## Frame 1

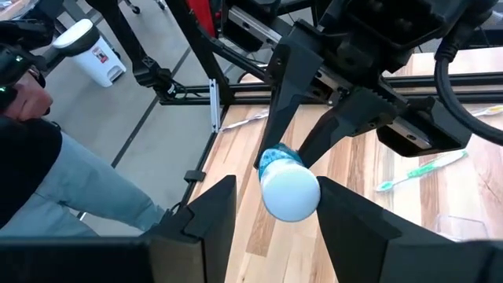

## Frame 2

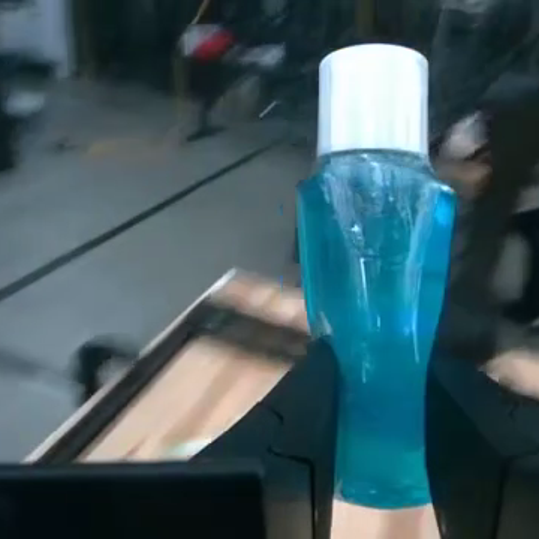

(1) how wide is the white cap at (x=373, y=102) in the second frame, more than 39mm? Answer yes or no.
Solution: no
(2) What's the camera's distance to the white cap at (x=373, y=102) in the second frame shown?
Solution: About 97mm.
